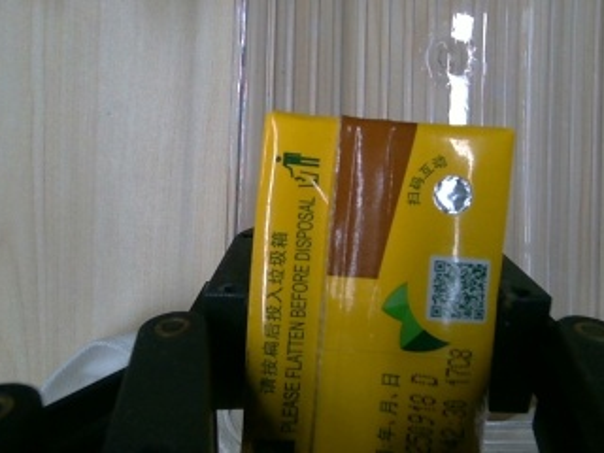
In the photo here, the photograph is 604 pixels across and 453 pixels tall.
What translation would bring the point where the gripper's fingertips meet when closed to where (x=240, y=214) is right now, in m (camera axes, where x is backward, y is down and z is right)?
(-0.062, -0.014, -0.039)

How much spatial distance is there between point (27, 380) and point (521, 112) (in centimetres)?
23.8

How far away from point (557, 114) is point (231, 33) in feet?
0.478

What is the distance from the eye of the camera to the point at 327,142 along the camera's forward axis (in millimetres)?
67

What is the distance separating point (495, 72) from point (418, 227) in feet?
0.471

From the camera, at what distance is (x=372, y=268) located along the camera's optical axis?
6.7cm

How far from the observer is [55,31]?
0.175 m

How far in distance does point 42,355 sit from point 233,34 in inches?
6.16

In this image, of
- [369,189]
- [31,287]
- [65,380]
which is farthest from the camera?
[31,287]

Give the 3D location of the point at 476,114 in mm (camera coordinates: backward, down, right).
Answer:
(-175, -49, 76)

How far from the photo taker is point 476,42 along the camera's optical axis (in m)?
0.175

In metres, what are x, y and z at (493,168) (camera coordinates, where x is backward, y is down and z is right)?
(-0.065, -0.009, 0.031)

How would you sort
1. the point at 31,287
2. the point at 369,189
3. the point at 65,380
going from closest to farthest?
the point at 369,189
the point at 65,380
the point at 31,287

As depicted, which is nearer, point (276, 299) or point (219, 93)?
point (276, 299)

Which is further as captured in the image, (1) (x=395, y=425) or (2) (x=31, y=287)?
(2) (x=31, y=287)

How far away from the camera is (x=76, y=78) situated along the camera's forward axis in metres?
0.175

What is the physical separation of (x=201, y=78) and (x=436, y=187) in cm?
13.9

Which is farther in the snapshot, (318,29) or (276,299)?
(318,29)

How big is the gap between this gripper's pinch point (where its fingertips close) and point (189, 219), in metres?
0.087

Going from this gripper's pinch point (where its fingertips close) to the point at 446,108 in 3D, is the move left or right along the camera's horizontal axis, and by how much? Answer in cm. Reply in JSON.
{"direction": "right", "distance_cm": 5.0}

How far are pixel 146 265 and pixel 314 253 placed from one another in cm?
12.6

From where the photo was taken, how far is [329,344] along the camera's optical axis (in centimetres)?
6.9

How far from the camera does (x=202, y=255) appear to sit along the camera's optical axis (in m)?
0.174

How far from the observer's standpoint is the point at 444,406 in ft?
0.223

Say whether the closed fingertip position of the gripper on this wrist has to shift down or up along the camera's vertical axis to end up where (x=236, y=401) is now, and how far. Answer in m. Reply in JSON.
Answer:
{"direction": "down", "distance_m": 0.025}

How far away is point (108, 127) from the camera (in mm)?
174

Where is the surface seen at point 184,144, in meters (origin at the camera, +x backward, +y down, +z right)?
(-0.174, -0.035, -0.050)
